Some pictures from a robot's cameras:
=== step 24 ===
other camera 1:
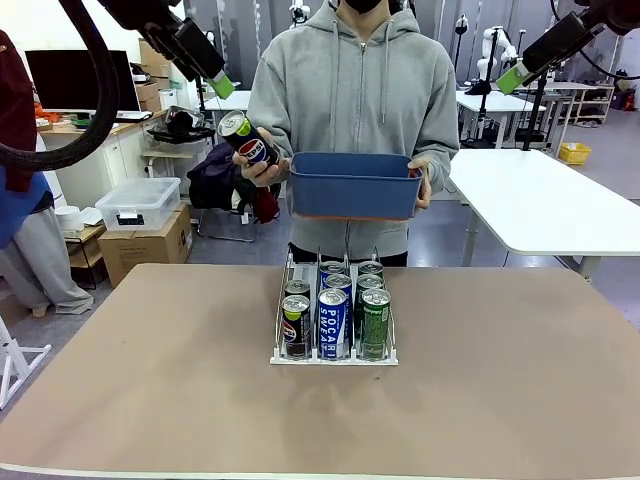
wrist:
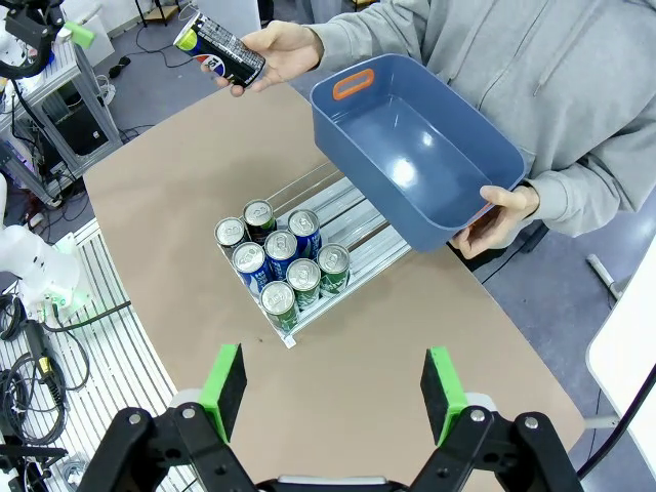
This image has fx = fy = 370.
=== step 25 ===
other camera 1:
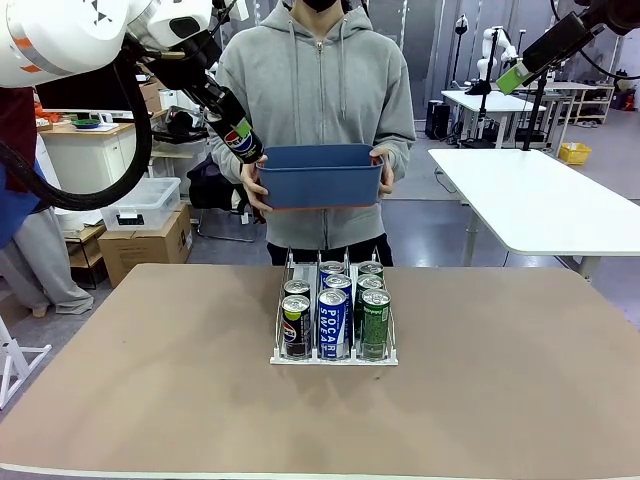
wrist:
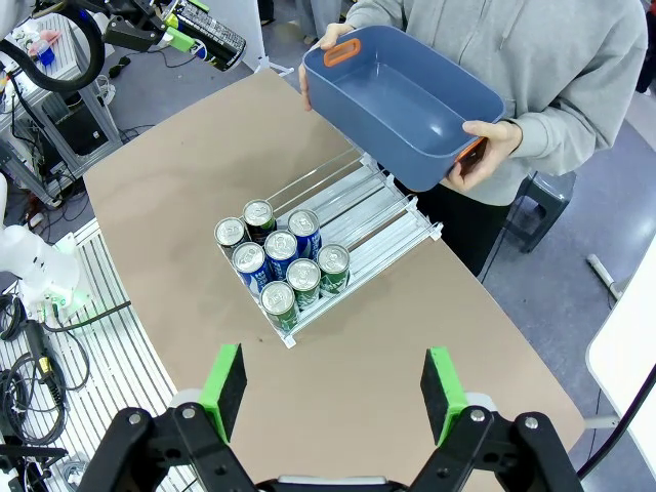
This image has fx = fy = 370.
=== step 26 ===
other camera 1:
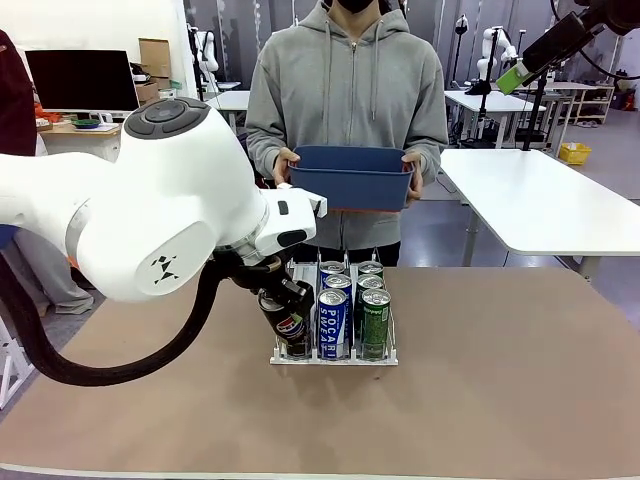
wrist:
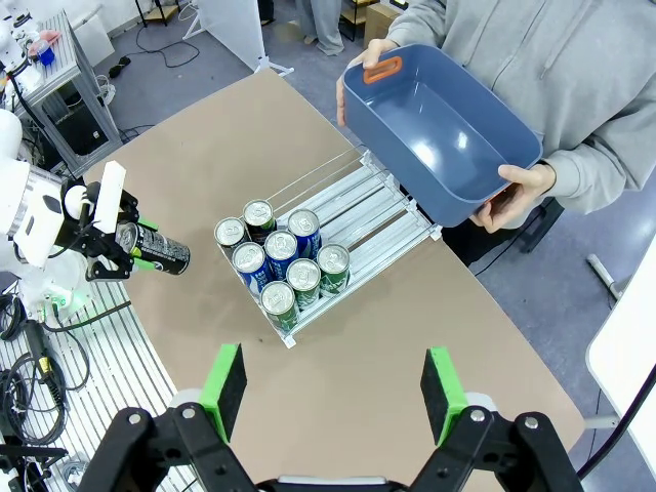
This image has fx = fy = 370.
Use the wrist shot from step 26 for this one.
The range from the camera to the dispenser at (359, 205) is 75.9 centimeters.
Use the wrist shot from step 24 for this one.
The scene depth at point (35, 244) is 65.9 centimeters.
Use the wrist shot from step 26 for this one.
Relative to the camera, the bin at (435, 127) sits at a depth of 58.3 centimeters.
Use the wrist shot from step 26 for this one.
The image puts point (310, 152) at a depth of 81.8 centimeters.
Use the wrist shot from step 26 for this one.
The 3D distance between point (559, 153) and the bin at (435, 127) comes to 21.2 centimeters.
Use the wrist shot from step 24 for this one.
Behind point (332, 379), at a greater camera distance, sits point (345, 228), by 10.8 centimeters.
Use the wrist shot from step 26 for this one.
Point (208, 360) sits 63.9 centimeters from the camera.
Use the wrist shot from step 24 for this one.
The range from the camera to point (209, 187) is 78.3 centimeters.
